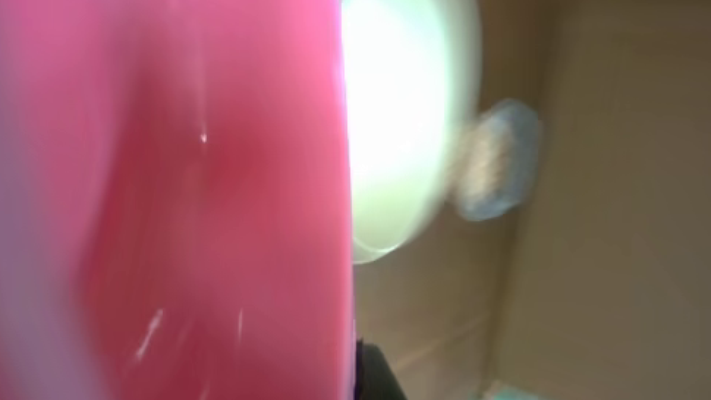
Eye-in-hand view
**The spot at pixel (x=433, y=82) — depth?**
Roughly 32.7 centimeters.

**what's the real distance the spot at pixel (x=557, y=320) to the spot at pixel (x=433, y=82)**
Roughly 76.8 centimeters.

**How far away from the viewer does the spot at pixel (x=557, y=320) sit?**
Roughly 93.6 centimeters.

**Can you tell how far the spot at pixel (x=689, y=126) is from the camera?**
Roughly 83.0 centimeters.

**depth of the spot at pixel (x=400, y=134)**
Roughly 34.1 centimeters.

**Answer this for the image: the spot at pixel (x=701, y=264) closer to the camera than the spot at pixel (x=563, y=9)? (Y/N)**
Y.

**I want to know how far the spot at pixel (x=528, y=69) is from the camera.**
Roughly 85.0 centimeters.

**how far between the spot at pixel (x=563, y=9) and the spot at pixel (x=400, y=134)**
Roughly 79.0 centimeters.

